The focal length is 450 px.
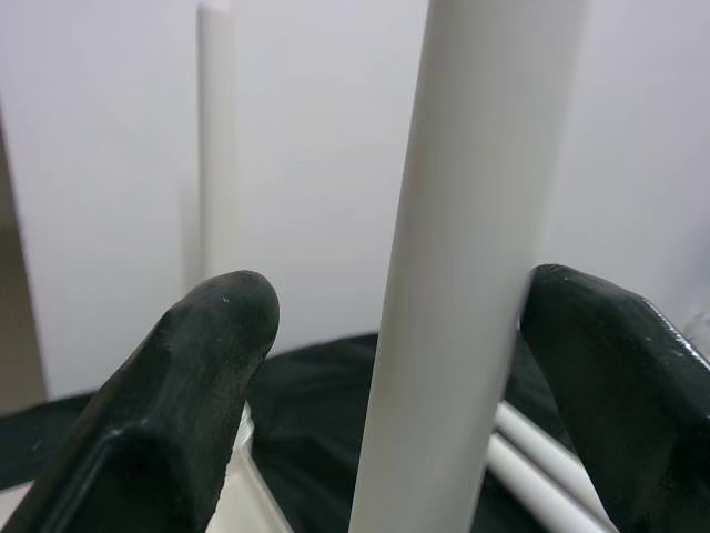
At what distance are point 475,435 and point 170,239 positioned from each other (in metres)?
0.49

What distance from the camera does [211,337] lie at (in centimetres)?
6.9

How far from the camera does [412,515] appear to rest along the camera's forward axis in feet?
0.31

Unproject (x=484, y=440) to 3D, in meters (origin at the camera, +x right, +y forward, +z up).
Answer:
(0.026, 0.096, -0.037)

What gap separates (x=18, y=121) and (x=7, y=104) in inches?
0.60

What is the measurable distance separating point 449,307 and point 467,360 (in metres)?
0.01

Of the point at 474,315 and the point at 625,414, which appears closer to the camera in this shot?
the point at 625,414

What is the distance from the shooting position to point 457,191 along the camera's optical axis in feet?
0.26

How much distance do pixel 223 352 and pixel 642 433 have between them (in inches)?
2.39

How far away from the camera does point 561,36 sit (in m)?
0.07

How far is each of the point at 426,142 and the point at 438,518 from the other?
77 mm

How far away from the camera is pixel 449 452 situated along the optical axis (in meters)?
0.09

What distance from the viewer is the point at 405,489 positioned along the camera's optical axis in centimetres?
9.4

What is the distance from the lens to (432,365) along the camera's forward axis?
0.290ft

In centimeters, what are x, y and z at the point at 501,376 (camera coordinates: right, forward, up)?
(2.9, 9.4, -2.3)

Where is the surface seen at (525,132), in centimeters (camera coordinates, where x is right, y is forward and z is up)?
(2.9, 7.8, 2.3)

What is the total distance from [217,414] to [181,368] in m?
0.01

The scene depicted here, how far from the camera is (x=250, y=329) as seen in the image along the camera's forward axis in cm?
8.1

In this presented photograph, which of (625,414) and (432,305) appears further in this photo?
(432,305)

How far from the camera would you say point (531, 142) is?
8.0cm
